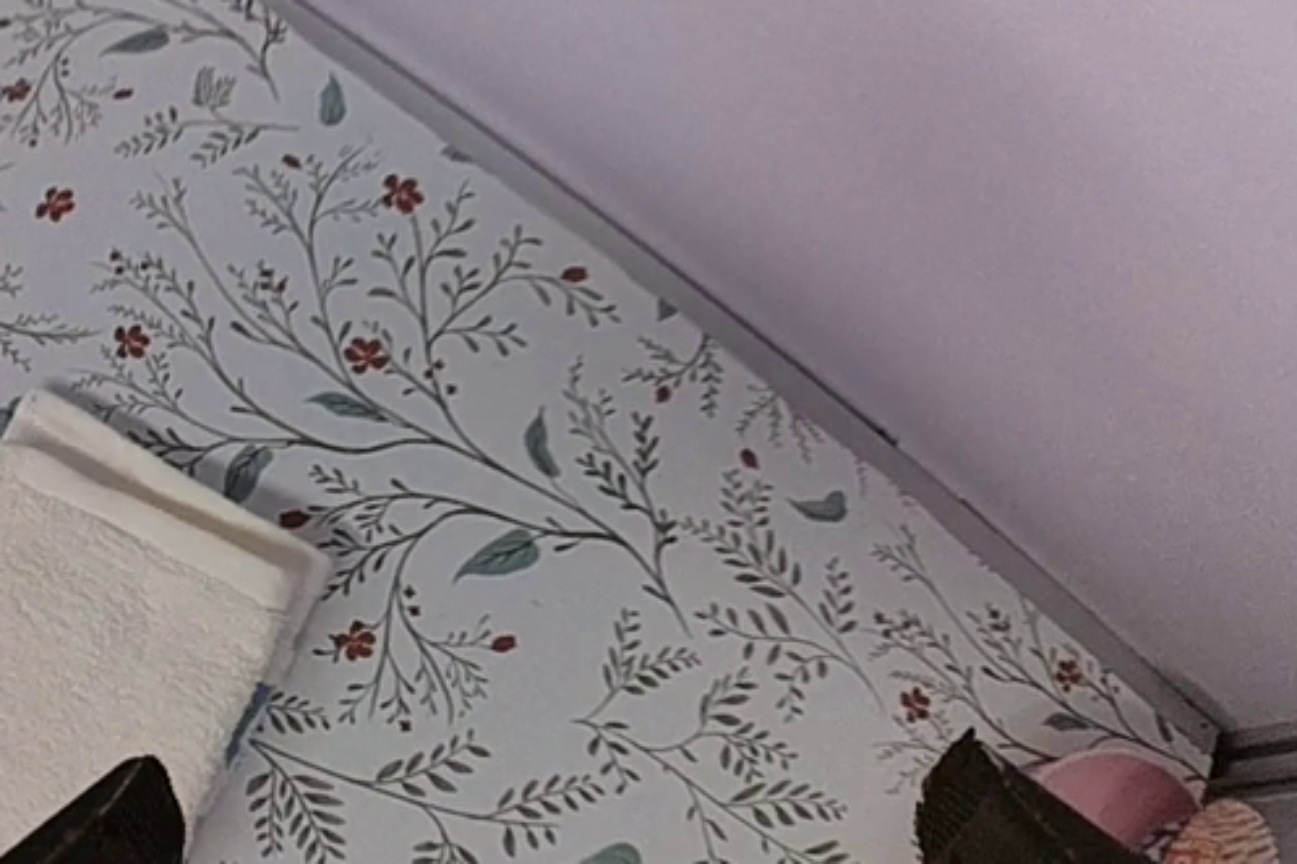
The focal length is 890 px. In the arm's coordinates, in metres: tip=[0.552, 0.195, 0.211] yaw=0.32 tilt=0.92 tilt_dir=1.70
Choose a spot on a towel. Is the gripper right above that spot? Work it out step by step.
Towel: pixel (100, 617)
Going straight down, the gripper lands at: (406, 780)
Gap right in the image ≈ -0.104 m
Gap up in the image ≈ 0.046 m
Image right, in the arm's axes = (cos(yaw), sin(yaw)) = (cos(0.32), sin(0.32)) = (0.949, 0.315)
Image up, in the arm's axes = (-sin(yaw), cos(yaw)) = (-0.315, 0.949)
Move = gap right × image right + gap up × image up = -0.104 × (0.949, 0.315) + 0.046 × (-0.315, 0.949) = (-0.113, 0.011) m
Target = tip + move = (0.552, 0.195) + (-0.113, 0.011) = (0.439, 0.206) m
Distance to move = √((-0.113)² + 0.011²) = 0.114 m
Lined up (within 0.02 m)? 0.114 ≥ 0.02, so no
